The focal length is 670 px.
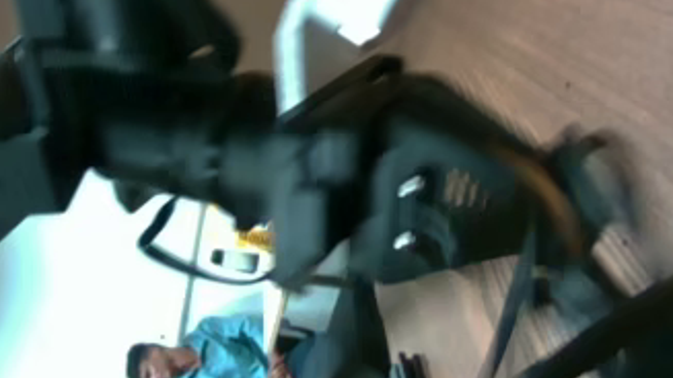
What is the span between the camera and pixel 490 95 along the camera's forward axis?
531 millimetres

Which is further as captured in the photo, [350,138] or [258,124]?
[258,124]

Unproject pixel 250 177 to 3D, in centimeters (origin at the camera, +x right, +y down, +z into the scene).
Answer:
(-3.2, -0.4, 24.5)

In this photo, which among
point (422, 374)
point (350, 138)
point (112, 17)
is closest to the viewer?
point (350, 138)

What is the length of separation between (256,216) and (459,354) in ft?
0.983

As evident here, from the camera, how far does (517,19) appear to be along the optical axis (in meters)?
0.507

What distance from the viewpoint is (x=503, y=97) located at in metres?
0.507

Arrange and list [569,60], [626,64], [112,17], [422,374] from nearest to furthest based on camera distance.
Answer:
[112,17] → [626,64] → [569,60] → [422,374]

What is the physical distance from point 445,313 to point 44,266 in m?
2.332

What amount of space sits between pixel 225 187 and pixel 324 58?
6.2 centimetres

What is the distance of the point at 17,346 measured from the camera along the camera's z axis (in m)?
2.637

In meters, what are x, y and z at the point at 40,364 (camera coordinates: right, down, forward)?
(-1.219, 0.723, 2.671)

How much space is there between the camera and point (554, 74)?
1.416ft

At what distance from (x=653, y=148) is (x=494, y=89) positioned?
212 mm

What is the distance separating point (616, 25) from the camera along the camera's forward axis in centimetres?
37.2

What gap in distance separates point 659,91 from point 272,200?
20.9 centimetres

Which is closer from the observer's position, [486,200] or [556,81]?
[486,200]

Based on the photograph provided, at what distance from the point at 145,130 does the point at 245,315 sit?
2.273m

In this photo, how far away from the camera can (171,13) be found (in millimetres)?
247

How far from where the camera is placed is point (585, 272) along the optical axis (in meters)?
0.242

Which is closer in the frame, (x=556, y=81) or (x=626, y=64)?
(x=626, y=64)

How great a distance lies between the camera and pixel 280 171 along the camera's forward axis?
0.220m

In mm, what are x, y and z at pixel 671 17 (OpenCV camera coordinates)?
(160, -82, 325)
